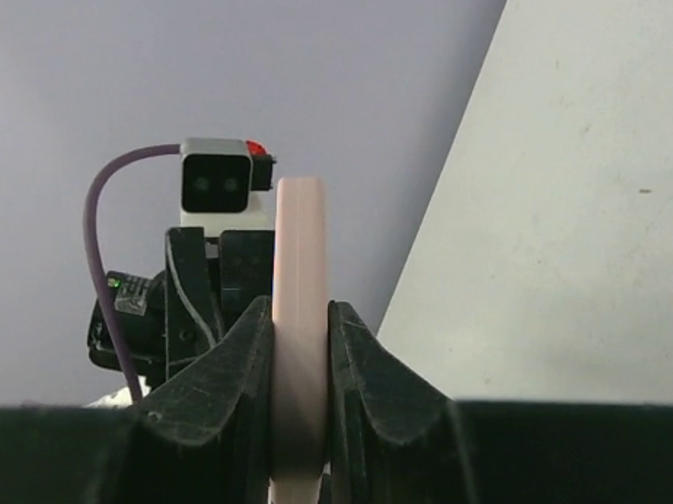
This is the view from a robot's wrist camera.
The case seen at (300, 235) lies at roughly 138 millimeters from the camera.
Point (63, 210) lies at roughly 757 millimeters from the camera.
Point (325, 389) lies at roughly 119 millimeters from the camera.
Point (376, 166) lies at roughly 886 millimeters from the camera.
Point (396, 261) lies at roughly 911 millimeters from the camera.
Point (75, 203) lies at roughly 760 millimeters from the camera.
